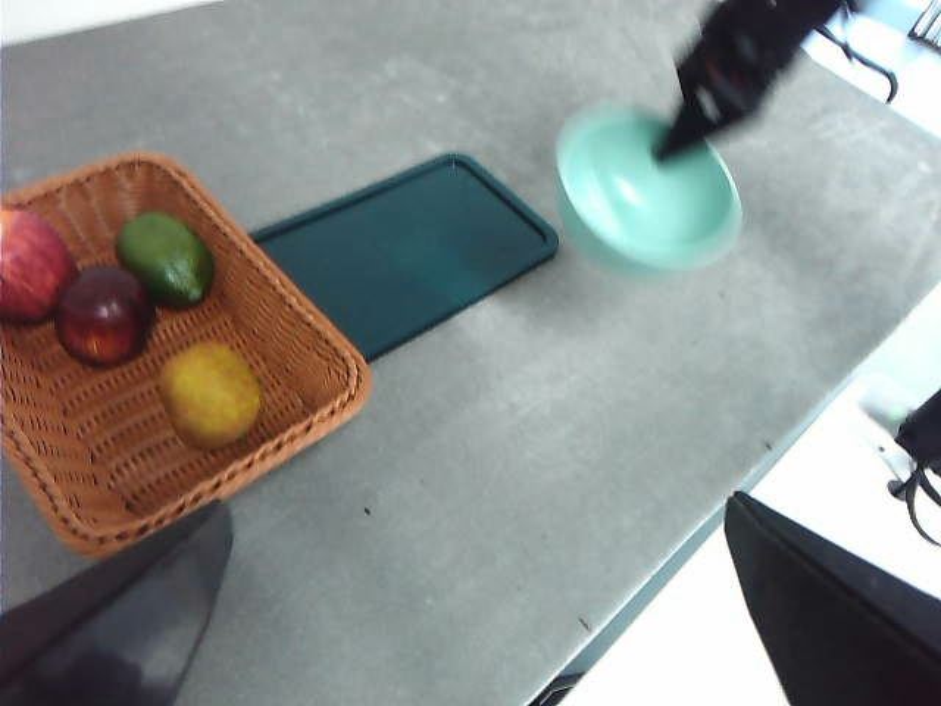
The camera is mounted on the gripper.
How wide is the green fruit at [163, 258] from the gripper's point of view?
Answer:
5.1 cm
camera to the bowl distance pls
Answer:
53.6 cm
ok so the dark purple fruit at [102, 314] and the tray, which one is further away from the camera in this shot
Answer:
the tray
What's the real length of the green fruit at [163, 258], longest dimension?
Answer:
7.7 cm
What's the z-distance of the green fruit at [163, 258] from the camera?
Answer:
47.2 cm
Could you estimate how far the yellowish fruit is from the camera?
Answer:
41.9 cm
